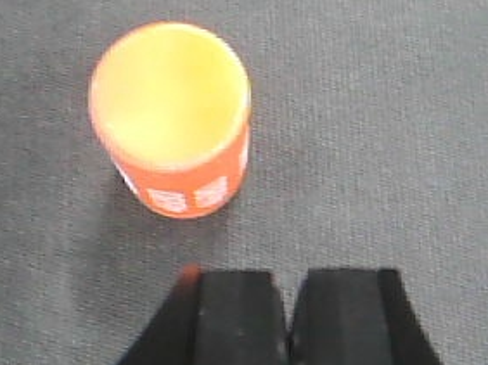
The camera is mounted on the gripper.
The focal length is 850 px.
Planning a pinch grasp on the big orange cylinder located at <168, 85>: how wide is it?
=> ~4.4 centimetres
